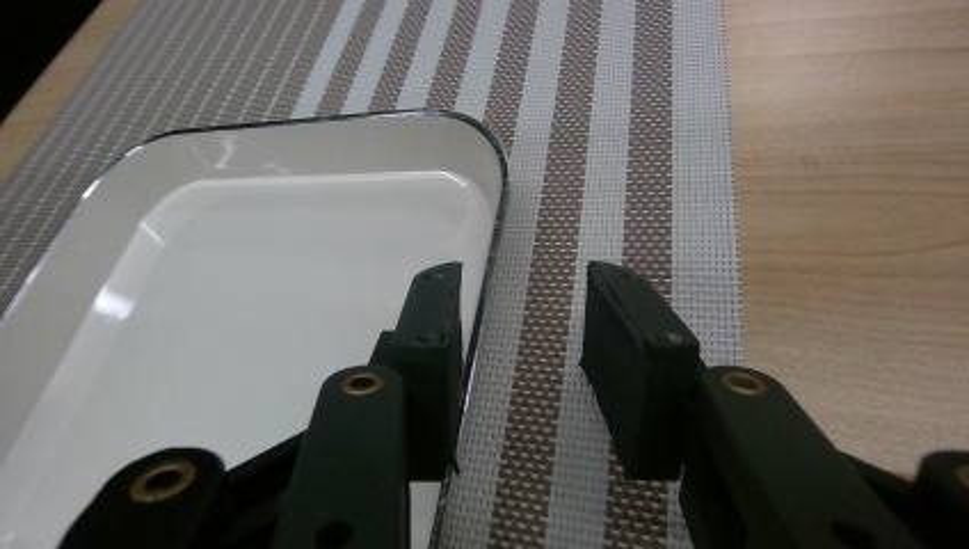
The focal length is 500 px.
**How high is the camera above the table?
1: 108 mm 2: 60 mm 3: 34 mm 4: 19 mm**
1

